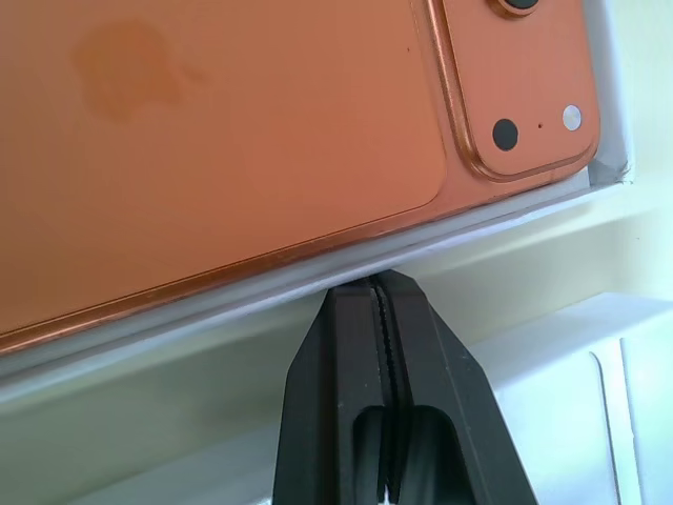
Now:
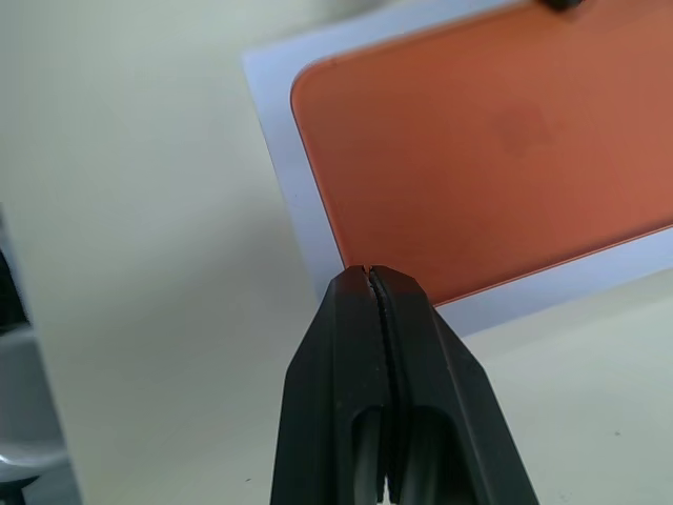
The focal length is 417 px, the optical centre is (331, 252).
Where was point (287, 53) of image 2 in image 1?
out of view
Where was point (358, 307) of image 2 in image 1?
on the gripper
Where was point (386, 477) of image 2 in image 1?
on the gripper
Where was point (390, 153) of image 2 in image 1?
out of view
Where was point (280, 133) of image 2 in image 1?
out of view
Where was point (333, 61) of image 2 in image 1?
out of view
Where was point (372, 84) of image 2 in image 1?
out of view
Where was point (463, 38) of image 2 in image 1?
out of view
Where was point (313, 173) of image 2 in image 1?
out of view
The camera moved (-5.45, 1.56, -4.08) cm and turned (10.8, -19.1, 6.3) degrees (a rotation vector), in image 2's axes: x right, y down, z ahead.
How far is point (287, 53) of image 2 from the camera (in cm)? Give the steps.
In image 1: out of view, so can't triangulate
Depth by eye ≈ 12.0 cm
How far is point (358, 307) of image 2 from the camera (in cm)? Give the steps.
In image 1: it moves with the camera, so can't triangulate
Depth by eye ≈ 7.3 cm
